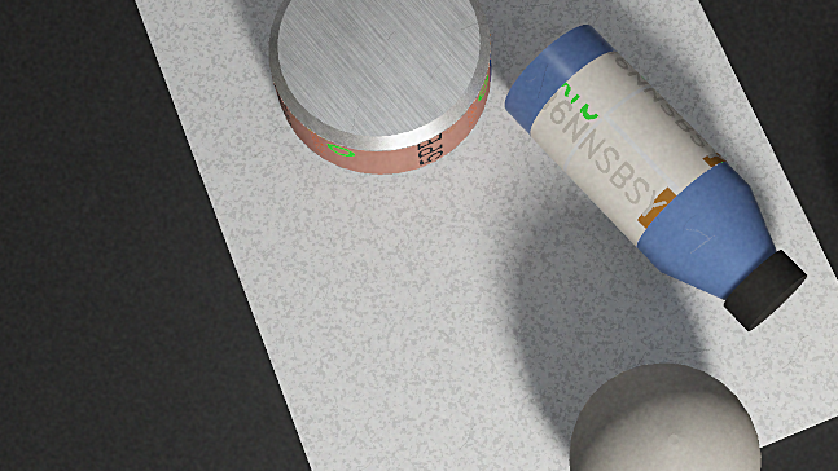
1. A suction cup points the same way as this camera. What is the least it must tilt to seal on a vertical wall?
Roughly 72°.
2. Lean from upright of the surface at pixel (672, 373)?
Roughly 37°.
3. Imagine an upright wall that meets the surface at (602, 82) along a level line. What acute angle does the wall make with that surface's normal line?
Roughly 11°.
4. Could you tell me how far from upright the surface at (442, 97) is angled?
Roughly 90°.
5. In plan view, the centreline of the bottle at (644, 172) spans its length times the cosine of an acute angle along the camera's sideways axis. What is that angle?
Roughly 49°.
